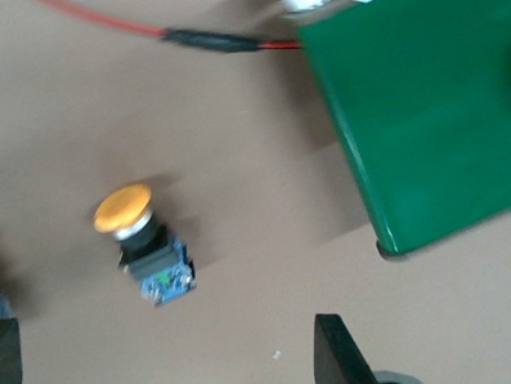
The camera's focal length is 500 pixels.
The width of the yellow button at (125, 206) is thirty-nine millimetres.
